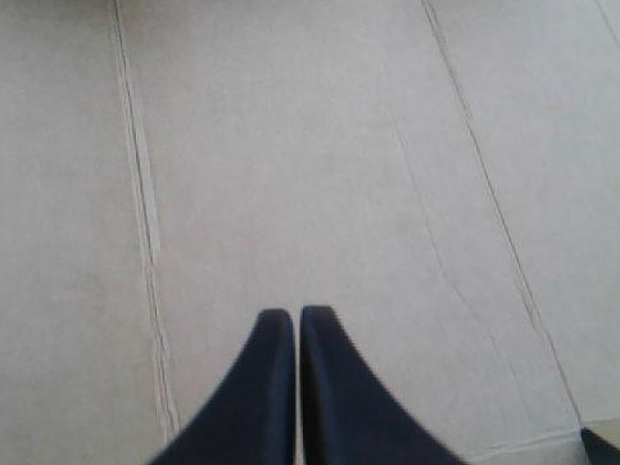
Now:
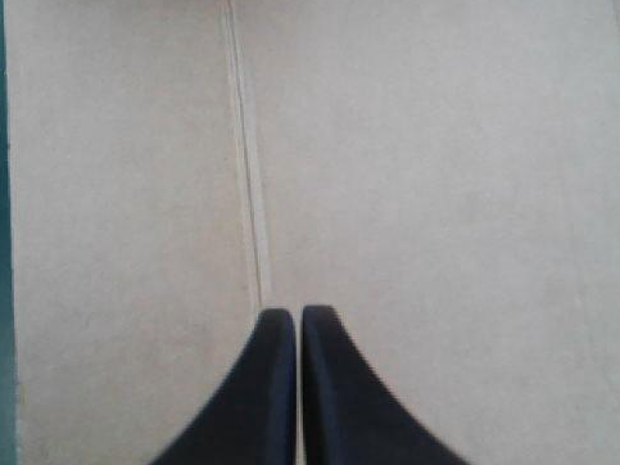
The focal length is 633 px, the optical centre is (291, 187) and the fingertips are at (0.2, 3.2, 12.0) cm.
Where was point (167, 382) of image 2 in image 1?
[62, 320]
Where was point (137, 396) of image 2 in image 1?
[32, 330]
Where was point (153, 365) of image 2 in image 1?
[48, 306]
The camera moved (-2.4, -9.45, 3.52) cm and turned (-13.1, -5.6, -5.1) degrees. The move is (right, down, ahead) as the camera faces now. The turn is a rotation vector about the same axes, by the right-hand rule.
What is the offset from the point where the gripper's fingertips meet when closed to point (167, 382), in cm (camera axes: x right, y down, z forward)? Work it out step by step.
Same point in image 1: (62, 320)
Lens distortion: small
With the camera's turn undone = (62, 320) rotated by (13.1, 5.6, 5.1) degrees = (129, 155)
Disparity in y = 155 − 382 = -227 px
Pixels from centre = 155 − 187 = -32 px
Depth = (focal length × move down − pixels from centre × move ahead) / disparity = (633 × (-9.45) − (-32) × 3.52) / (-227) = (-5981.85 − (-112.64)) / (-227) = -5869.21 / (-227) = 25.9 cm
Right of the camera = (x − centre x) × depth / focal length = (167 − 291) × 25.9 / 633 = -5.1 cm
Down from the camera = (y − centre y) × depth / focal length = (382 − 187) × 25.9 / 633 = 8.0 cm
From the fingertips = (right, down, depth) − fingertips = (-5.1, 8.0, 25.9) − (0.2, 3.2, 12.0) = (-5.3, 4.8, 13.9) cm
Between the fingers? no
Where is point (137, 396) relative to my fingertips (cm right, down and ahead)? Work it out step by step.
Same point in image 1: (32, 330)
Lens distortion: small
With the camera's turn undone = (32, 330) rotated by (13.1, 5.6, 5.1) degrees = (102, 161)
Disparity in y = 161 − 396 = -235 px
Pixels from centre = 161 − 187 = -26 px
Depth = (focal length × move down − pixels from centre × move ahead) / disparity = (633 × (-9.45) − (-26) × 3.52) / (-235) = (-5981.85 − (-91.52)) / (-235) = -5890.33 / (-235) = 25.1 cm
Right of the camera = (x − centre x) × depth / focal length = (137 − 291) × 25.1 / 633 = -6.1 cm
Down from the camera = (y − centre y) × depth / focal length = (396 − 187) × 25.1 / 633 = 8.3 cm
From the fingertips = (right, down, depth) − fingertips = (-6.1, 8.3, 25.1) − (0.2, 3.2, 12.0) = (-6.3, 5.1, 13.1) cm
Between the fingers? no
